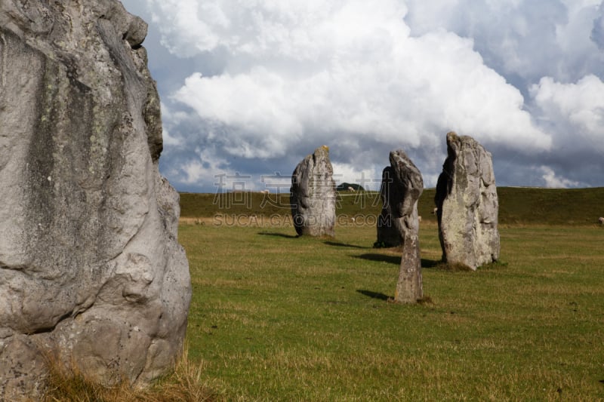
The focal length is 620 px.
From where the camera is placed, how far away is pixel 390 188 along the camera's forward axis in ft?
97.4

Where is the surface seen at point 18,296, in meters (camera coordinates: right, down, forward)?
(-2.58, 0.86, 5.63)

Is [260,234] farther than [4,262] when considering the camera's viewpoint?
Yes

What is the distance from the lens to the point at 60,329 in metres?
6.05

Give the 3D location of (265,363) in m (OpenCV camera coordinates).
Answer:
(-0.54, 2.38, 9.09)

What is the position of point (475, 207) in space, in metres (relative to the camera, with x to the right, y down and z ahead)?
(6.33, 0.25, 22.64)

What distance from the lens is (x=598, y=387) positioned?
28.3 feet

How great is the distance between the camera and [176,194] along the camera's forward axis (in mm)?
7965

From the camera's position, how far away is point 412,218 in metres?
28.4

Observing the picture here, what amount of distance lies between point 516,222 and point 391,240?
3365 cm

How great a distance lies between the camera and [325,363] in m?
9.14

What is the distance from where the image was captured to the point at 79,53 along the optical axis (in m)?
6.26

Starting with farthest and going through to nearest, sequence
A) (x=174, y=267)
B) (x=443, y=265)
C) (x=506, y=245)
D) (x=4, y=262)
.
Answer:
(x=506, y=245), (x=443, y=265), (x=174, y=267), (x=4, y=262)

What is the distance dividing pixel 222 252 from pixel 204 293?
33.7 feet

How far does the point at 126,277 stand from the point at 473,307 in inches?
427

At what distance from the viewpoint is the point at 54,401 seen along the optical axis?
5852 mm

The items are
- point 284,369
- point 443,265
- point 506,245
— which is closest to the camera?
point 284,369

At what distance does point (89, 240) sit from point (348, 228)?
143 ft

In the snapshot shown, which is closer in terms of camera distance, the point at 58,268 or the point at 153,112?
the point at 58,268

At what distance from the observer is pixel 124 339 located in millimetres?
6371

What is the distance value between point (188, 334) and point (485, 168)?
51.6ft

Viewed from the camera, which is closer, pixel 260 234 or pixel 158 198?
pixel 158 198

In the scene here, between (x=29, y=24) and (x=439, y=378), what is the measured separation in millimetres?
6770
